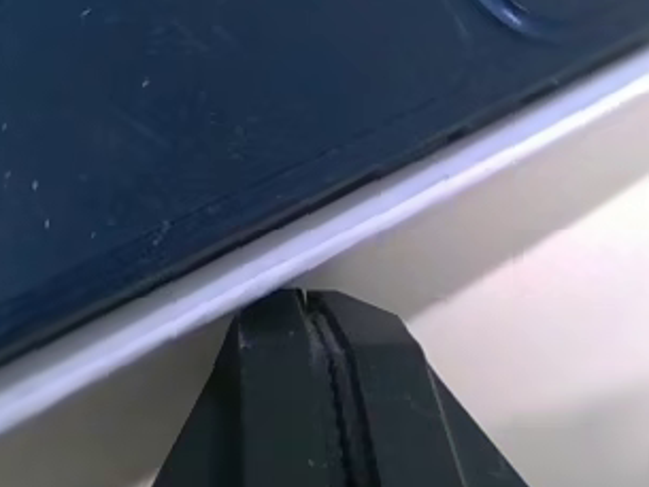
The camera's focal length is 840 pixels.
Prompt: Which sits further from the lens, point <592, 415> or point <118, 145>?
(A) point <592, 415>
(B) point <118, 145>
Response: (A) point <592, 415>

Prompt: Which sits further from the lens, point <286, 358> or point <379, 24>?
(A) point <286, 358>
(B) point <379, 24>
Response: (B) point <379, 24>

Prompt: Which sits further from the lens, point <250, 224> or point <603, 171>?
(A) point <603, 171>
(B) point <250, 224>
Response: (A) point <603, 171>

